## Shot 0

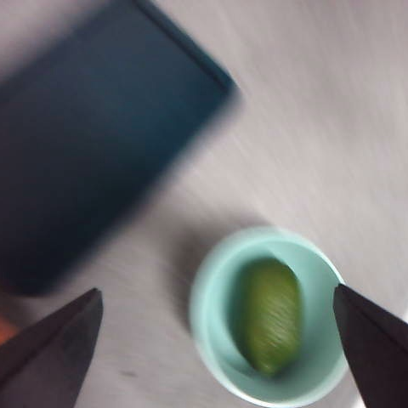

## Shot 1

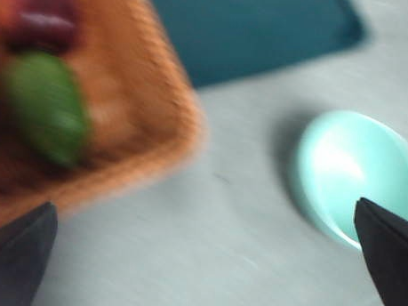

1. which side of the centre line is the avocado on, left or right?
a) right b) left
b)
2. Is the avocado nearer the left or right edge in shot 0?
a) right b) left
a)
